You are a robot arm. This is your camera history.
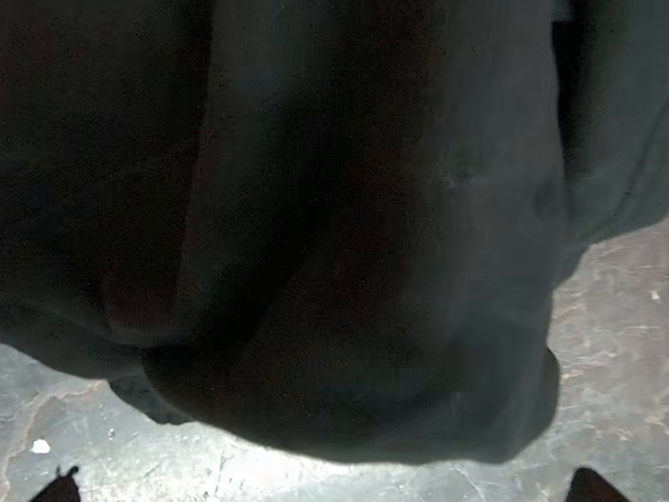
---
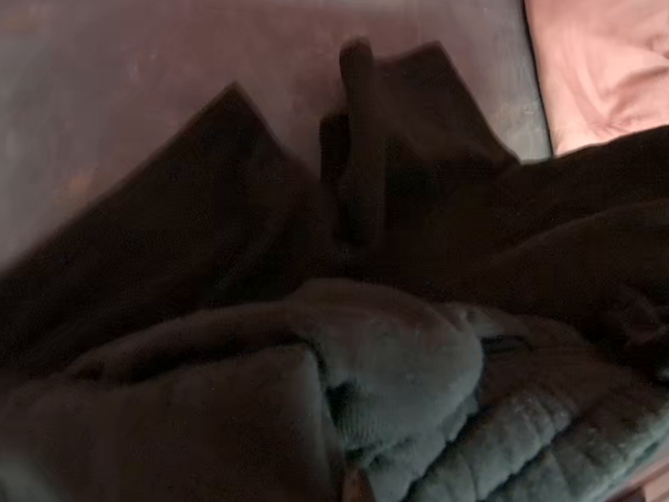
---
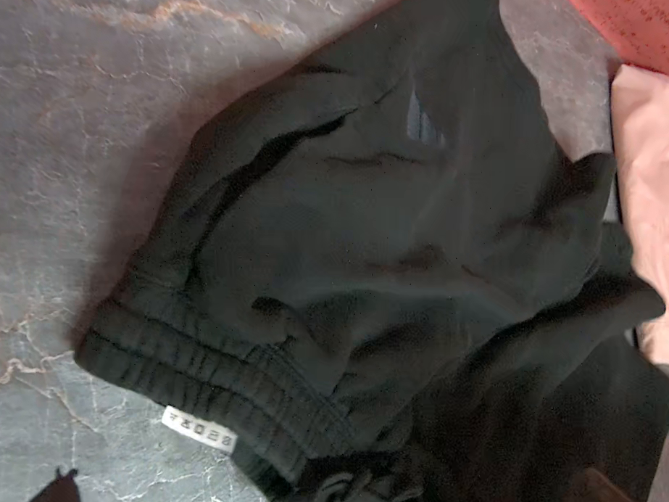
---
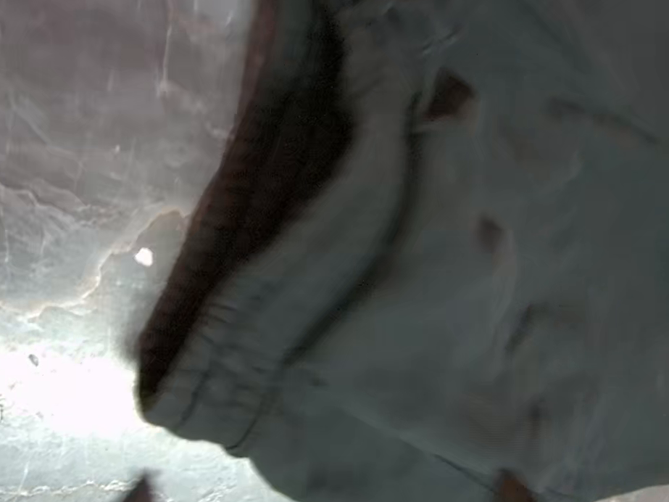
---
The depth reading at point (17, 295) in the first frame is 6.1 inches.
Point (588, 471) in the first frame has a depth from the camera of 3.7 inches.
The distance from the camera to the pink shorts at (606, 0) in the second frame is 21.9 inches.
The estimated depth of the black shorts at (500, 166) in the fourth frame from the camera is 9.5 inches.
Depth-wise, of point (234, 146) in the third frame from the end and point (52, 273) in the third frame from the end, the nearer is point (52, 273) in the third frame from the end.
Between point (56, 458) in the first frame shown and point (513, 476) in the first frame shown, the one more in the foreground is point (56, 458) in the first frame shown.
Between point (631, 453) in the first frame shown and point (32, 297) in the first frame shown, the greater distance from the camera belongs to point (631, 453) in the first frame shown.
